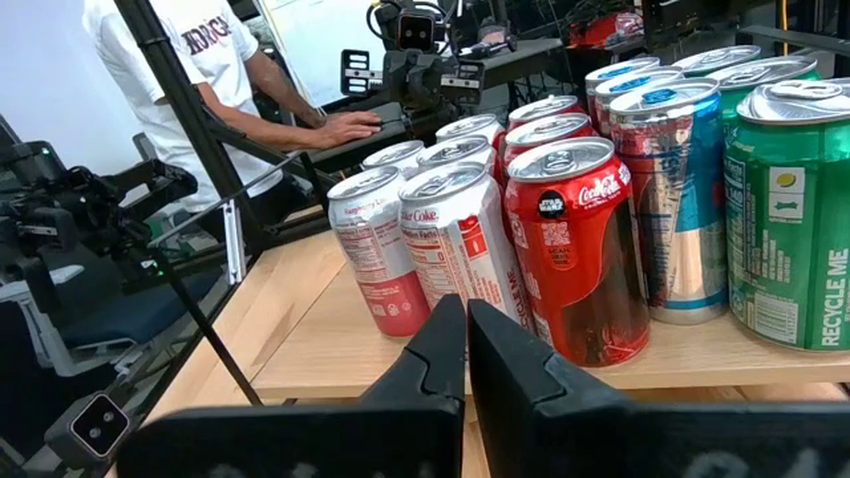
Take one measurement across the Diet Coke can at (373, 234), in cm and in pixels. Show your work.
Real size ≈ 12.6 cm
Edge pixels: (361, 172), (393, 335)
Size in pixels = √((393 - 361)² + (335 - 172)²) = 166 px
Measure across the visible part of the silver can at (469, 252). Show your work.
Real size ≈ 5.7 cm
Edge pixels: (415, 267), (509, 242)
Size in pixels = √((509 - 415)² + (267 - 242)²) = 97 px
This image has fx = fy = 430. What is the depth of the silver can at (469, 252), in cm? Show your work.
Distance from the camera = focal length × real size / size in pixels = 430 × 5.7 / 97 = 25.3 cm
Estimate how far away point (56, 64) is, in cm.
249.4
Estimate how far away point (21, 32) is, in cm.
239.9
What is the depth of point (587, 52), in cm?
252.6
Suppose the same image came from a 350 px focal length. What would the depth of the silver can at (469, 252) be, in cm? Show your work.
Distance from the camera = focal length × real size / size in pixels = 350 × 5.7 / 97 = 20.6 cm
